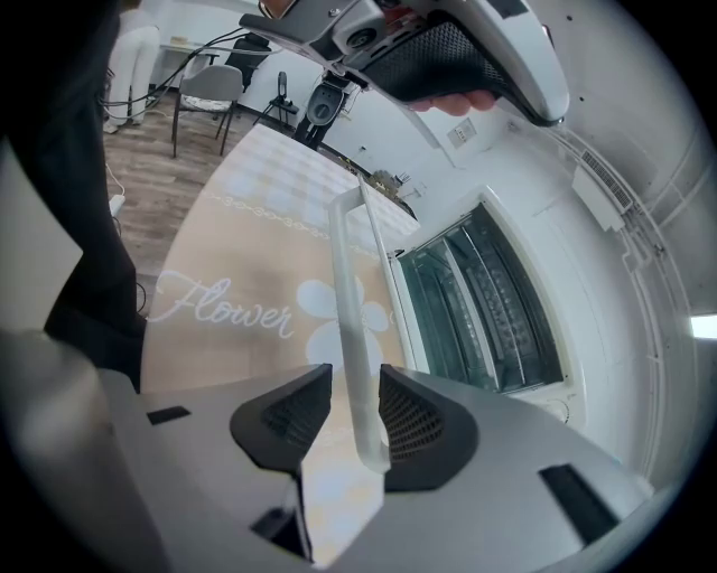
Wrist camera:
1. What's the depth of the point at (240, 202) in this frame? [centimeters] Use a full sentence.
The camera is separated from the point at (240, 202) by 21.3 centimeters.
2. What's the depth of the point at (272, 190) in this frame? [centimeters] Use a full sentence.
The camera is separated from the point at (272, 190) by 26.7 centimeters.
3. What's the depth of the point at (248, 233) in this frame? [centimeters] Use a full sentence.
The camera is separated from the point at (248, 233) by 20.5 centimeters.
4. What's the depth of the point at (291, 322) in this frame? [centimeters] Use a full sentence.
The camera is separated from the point at (291, 322) by 19.7 centimeters.
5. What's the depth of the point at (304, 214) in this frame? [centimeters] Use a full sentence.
The camera is separated from the point at (304, 214) by 29.7 centimeters.
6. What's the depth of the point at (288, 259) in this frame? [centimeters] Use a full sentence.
The camera is separated from the point at (288, 259) by 23.3 centimeters.
